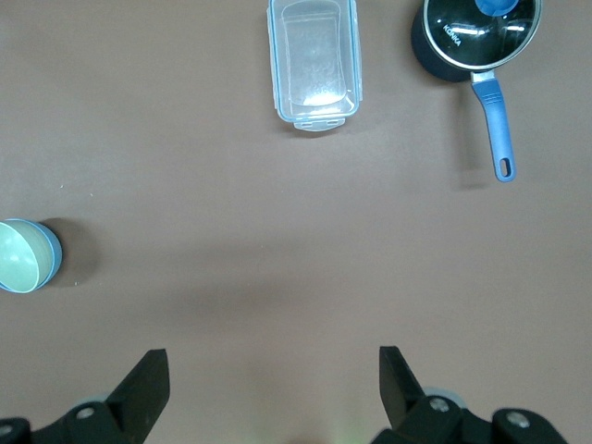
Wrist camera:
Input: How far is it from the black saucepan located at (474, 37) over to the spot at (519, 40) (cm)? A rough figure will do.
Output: 6 cm
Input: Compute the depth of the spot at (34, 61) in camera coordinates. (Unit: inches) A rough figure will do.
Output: 25 in
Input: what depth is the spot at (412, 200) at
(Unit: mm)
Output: 642 mm
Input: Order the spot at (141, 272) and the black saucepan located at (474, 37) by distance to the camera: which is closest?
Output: the black saucepan located at (474, 37)
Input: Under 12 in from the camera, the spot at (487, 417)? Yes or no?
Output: no
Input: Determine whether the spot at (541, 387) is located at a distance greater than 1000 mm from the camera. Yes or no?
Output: no
